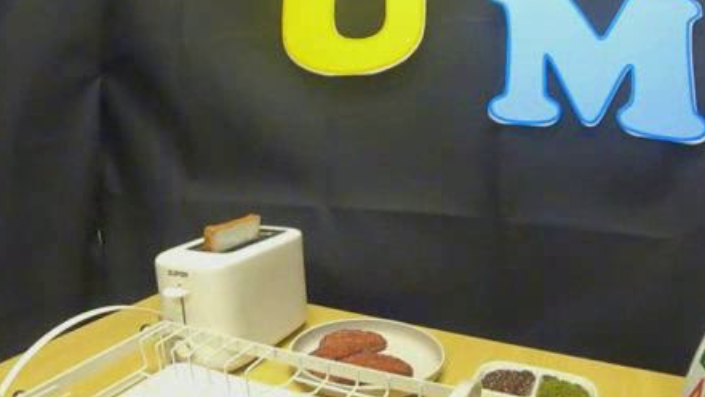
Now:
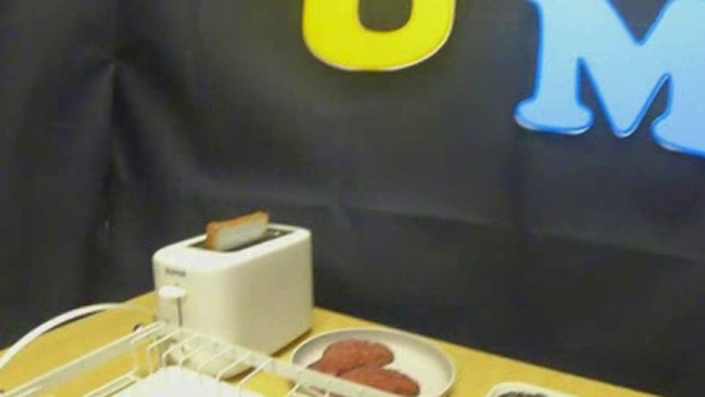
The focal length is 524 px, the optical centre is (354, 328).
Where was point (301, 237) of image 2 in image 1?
[292, 236]
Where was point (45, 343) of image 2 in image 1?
[60, 344]
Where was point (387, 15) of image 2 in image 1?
[362, 21]
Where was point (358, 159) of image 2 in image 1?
[341, 160]
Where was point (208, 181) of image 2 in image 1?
[198, 187]
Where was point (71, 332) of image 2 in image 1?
[83, 333]
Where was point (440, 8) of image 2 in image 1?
[412, 13]
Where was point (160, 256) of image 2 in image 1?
[162, 260]
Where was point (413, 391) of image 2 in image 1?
[407, 372]
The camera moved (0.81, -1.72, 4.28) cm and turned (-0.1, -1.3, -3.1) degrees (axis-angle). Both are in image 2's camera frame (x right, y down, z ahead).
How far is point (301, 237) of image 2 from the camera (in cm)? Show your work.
Match in image 1: (292, 236)
Lens distortion: too large to triangulate
Estimated depth: about 68.7 cm
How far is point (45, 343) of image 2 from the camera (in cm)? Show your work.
Match in image 1: (60, 344)
Lens distortion: too large to triangulate
Estimated depth: about 71.3 cm
